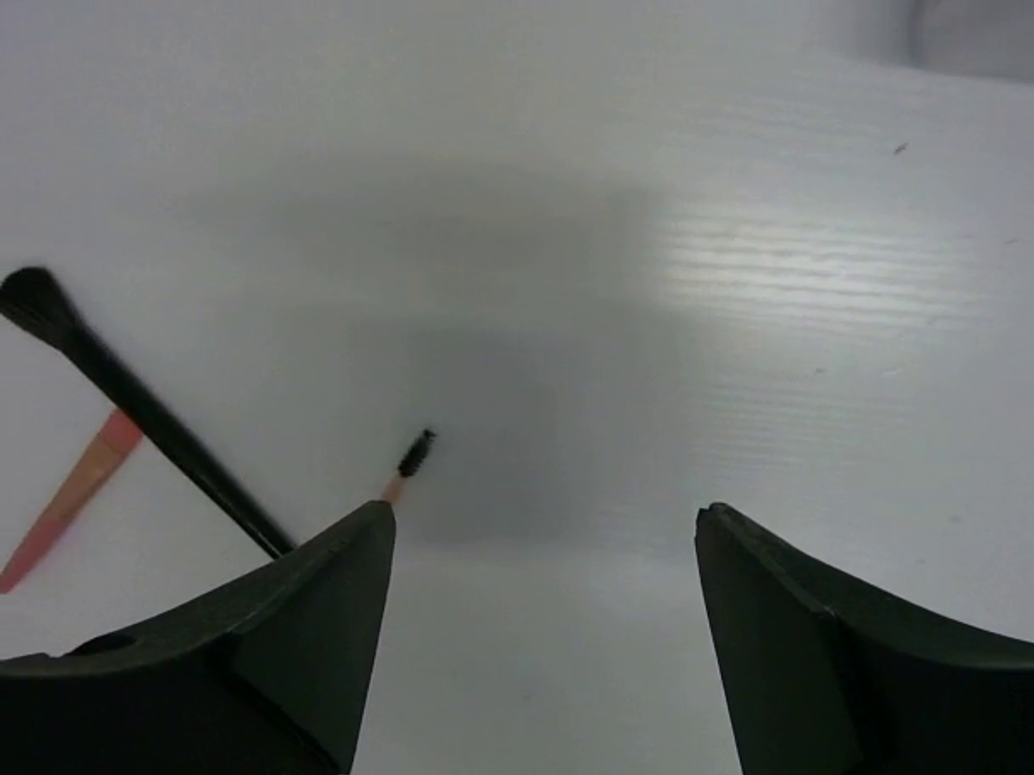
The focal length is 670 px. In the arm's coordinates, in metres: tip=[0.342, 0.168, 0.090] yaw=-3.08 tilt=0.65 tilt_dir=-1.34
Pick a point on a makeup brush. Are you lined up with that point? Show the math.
Makeup brush: at (36, 305)
Spot straight below the gripper: (582, 413)
Gap right in the image ~ -0.211 m
Gap up in the image ~ 0.041 m
Image right, in the arm's axes = (cos(yaw), sin(yaw)) = (cos(-3.08), sin(-3.08)) = (-0.998, -0.062)
Image up, in the arm's axes = (-sin(yaw), cos(yaw)) = (0.062, -0.998)
Move = gap right * image right + gap up * image up = -0.211 * (-0.998, -0.062) + 0.041 * (0.062, -0.998) = (0.213, -0.028) m
New position = tip + move = (0.342, 0.168) + (0.213, -0.028) = (0.555, 0.140) m
Distance to move = sqrt(0.213**2 + (-0.028)**2) = 0.215 m
Lined up (within 0.02 m)? 0.215 >= 0.02, so no
